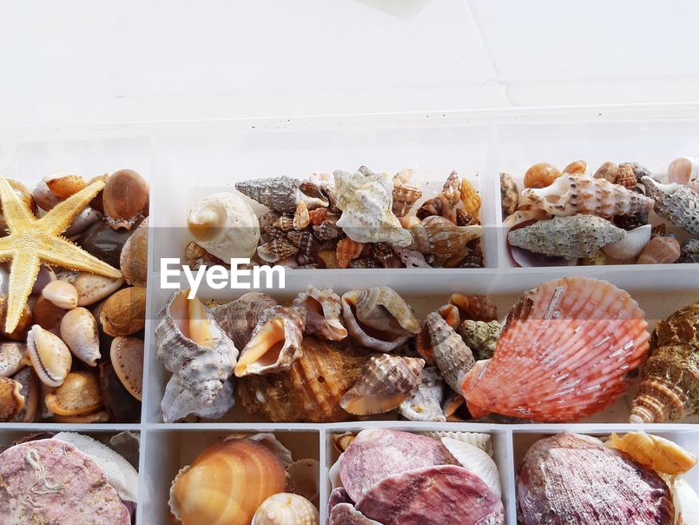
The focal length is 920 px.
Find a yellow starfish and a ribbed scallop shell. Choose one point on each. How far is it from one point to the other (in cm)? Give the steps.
Yellow starfish: at (33, 246), depth ≈ 31.9 cm
Ribbed scallop shell: at (562, 353), depth ≈ 29.8 cm
Gap across the image ≈ 18.1 cm
Depth gap = 31.9 − 29.8 = 2.1 cm
Straight-line distance = √(gap across the image² + depth gap²) = √(18.1² + 2.1²) = 18.2 cm
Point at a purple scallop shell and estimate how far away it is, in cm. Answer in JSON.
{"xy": [591, 510], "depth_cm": 27.7}
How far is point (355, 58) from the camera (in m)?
0.33
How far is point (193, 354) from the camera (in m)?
0.29
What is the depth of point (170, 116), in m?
0.34
